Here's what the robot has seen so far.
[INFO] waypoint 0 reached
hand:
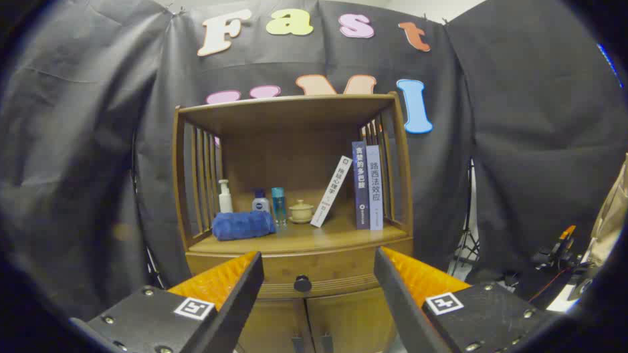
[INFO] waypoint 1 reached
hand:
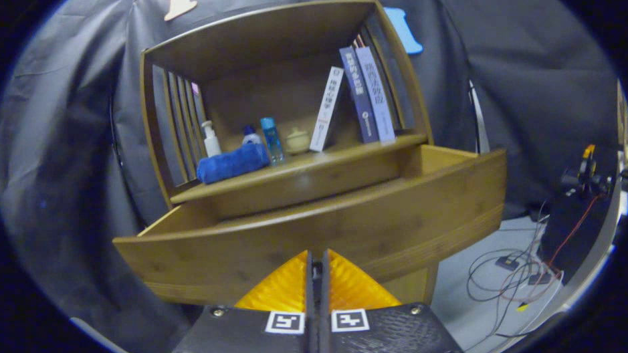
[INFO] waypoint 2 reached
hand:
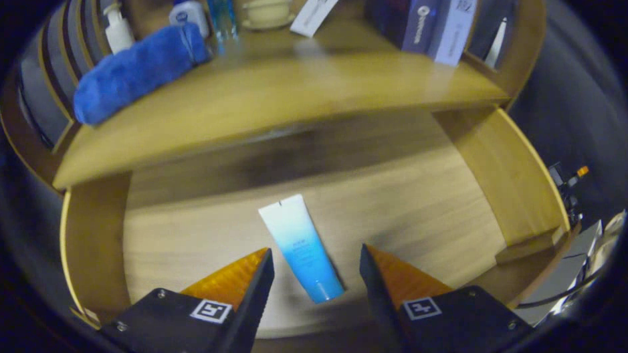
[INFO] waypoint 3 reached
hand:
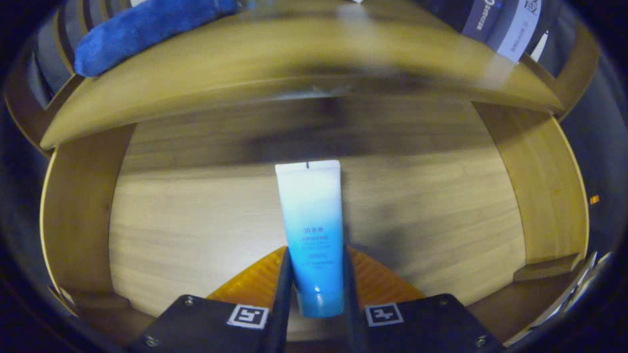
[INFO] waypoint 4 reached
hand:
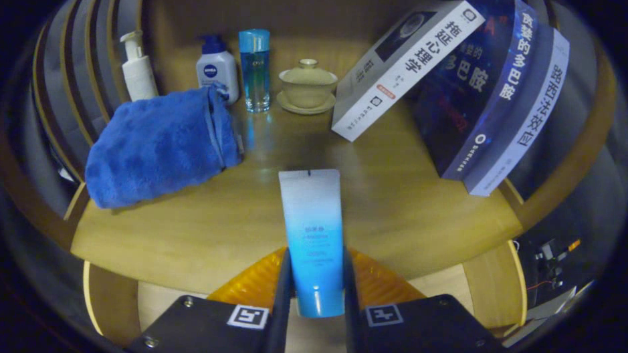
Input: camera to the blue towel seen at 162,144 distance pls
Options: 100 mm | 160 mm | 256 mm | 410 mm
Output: 160 mm
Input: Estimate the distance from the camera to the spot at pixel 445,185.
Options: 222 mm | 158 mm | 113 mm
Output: 222 mm
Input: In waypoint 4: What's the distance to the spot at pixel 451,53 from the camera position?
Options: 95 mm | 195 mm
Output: 195 mm
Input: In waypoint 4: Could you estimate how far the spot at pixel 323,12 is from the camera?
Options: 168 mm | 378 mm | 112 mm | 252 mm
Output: 252 mm
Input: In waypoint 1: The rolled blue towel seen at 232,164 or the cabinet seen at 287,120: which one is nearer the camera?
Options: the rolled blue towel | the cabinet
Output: the rolled blue towel
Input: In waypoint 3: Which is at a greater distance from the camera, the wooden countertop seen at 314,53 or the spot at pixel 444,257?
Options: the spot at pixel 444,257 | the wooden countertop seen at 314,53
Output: the spot at pixel 444,257
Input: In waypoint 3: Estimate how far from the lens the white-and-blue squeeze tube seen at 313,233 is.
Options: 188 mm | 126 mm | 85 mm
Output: 126 mm
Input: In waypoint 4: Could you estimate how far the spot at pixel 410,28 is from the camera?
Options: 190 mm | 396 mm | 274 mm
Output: 190 mm
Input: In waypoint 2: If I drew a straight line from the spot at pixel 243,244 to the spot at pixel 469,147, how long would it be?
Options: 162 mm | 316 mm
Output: 316 mm
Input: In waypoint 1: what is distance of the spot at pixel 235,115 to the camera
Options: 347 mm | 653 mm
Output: 653 mm
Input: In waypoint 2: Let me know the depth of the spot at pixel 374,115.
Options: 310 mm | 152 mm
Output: 152 mm
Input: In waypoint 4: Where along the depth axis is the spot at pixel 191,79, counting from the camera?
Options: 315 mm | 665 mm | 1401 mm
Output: 315 mm
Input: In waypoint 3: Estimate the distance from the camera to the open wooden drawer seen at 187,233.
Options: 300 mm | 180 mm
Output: 180 mm
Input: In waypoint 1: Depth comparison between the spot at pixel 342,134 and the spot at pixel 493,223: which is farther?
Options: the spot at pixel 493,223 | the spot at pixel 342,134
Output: the spot at pixel 342,134
